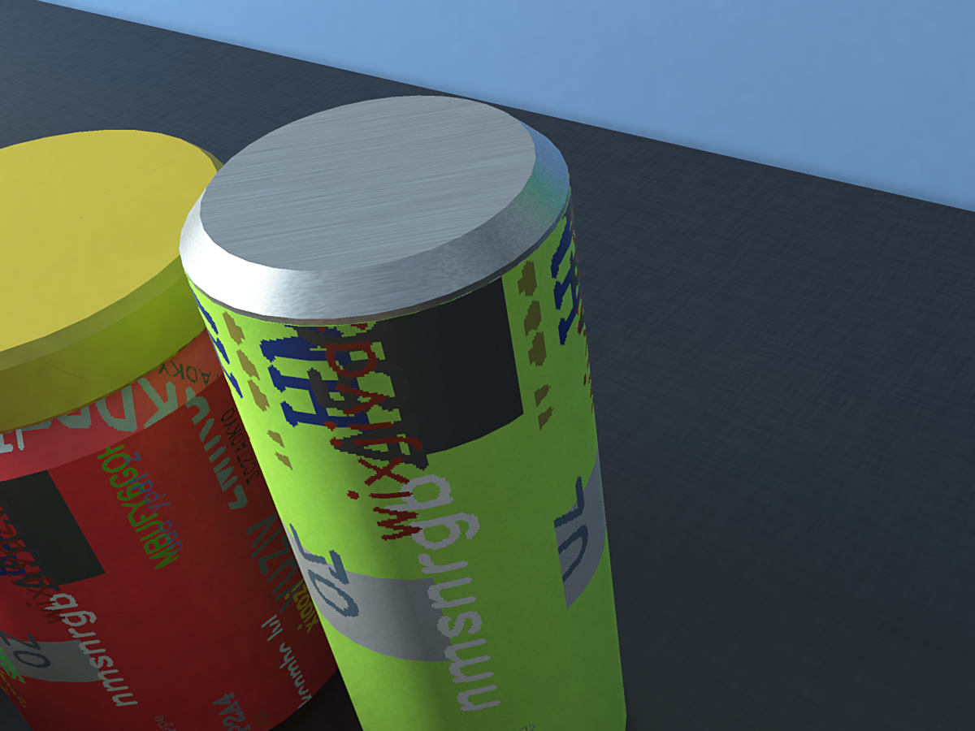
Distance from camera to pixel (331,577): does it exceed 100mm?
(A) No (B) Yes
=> B
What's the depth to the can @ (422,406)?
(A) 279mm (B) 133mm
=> B
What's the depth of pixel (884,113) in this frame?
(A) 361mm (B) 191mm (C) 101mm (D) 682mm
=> A
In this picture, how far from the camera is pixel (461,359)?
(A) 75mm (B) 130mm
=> B
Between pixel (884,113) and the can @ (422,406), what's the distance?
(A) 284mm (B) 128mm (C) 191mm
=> A
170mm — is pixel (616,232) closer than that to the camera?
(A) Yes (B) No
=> B
